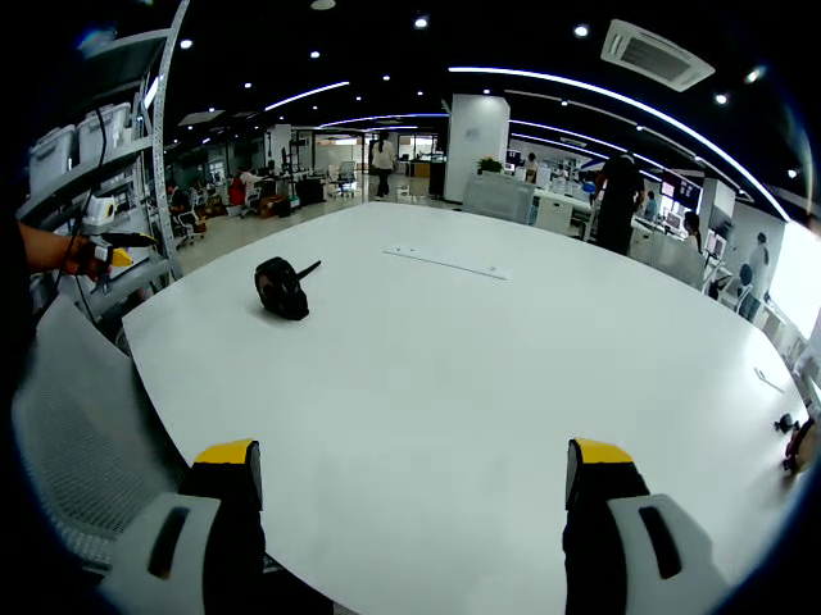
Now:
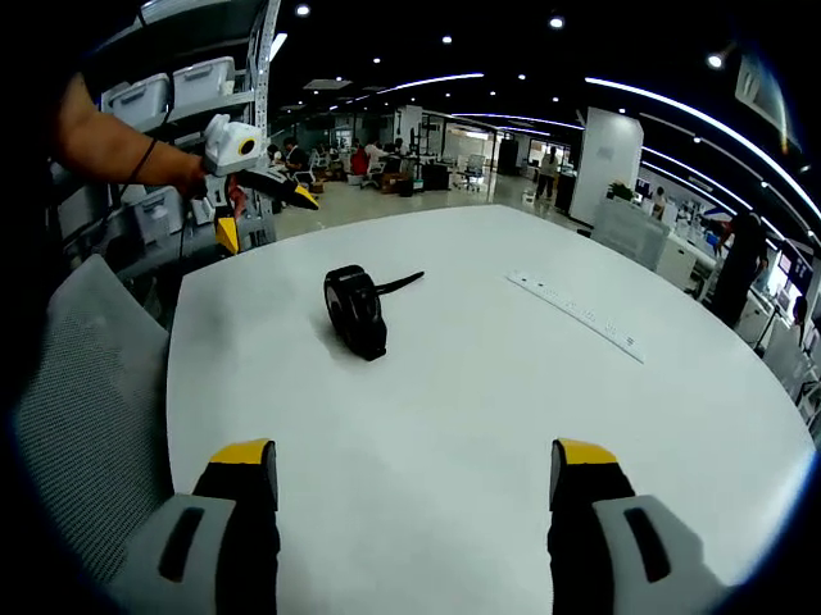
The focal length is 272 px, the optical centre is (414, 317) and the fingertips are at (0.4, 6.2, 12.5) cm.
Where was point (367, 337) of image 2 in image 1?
[295, 303]
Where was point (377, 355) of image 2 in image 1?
[304, 314]
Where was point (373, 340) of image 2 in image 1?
[299, 303]
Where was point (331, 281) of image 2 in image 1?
[261, 271]
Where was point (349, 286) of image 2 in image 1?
[276, 270]
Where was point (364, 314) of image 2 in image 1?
[291, 287]
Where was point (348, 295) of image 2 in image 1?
[277, 276]
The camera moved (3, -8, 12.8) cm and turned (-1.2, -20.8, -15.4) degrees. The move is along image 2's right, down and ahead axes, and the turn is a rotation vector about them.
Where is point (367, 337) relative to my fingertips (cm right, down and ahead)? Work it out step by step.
In image 1: (295, 303)
Lens distortion: too large to triangulate
Depth ≈ 29.0 cm
Right of the camera = (x - centre x) · depth / focal length = (367 - 414) · 29.0 / 272 = -5.0 cm
Down from the camera = (y - centre y) · depth / focal length = (337 - 317) · 29.0 / 272 = 2.1 cm
From the fingertips = (right, down, depth) - fingertips = (-5.0, 2.1, 29.0) - (0.4, 6.2, 12.5) = (-5.4, -4.1, 16.5) cm
Would the fingertips close on that exact spot? no
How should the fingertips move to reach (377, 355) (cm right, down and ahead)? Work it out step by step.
In image 1: (304, 314)
Lens distortion: small
Without the rotation = (304, 314) rotated by (1.2, 20.8, 15.4) degrees = (412, 294)
Shift in y = 294 - 355 = -61 px
Pixels from centre = 294 - 317 = -23 px
Depth = (focal length · move down - pixels from centre · move ahead) / shift = (272 · (-8) - (-23) · 12.8) / (-61) = (-2176 - (-294.4)) / (-61) = -1881.6 / (-61) = 30.8 cm
Right of the camera = (x - centre x) · depth / focal length = (377 - 414) · 30.8 / 272 = -4.2 cm
Down from the camera = (y - centre y) · depth / focal length = (355 - 317) · 30.8 / 272 = 4.3 cm
From the fingertips = (right, down, depth) - fingertips = (-4.2, 4.3, 30.8) - (0.4, 6.2, 12.5) = (-4.6, -1.9, 18.3) cm
Would the fingertips close on that exact spot? no
